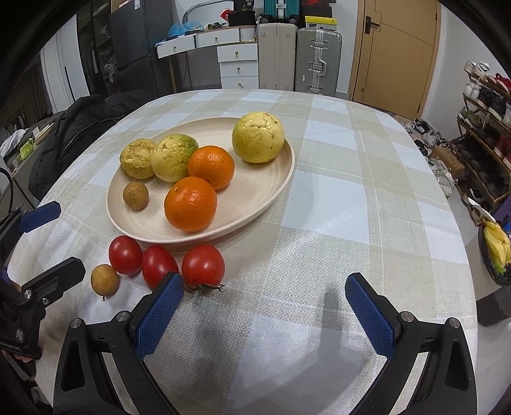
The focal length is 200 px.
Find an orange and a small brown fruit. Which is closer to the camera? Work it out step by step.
Orange: pixel (190, 202), depth ≈ 12.8 cm
Small brown fruit: pixel (135, 193), depth ≈ 15.2 cm
Depths: 12.8 < 15.2
Closer to the camera: orange
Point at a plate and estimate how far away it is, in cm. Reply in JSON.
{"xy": [254, 186], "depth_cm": 18.1}
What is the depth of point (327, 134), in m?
0.259
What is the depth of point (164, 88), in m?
1.553
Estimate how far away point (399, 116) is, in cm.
161.4
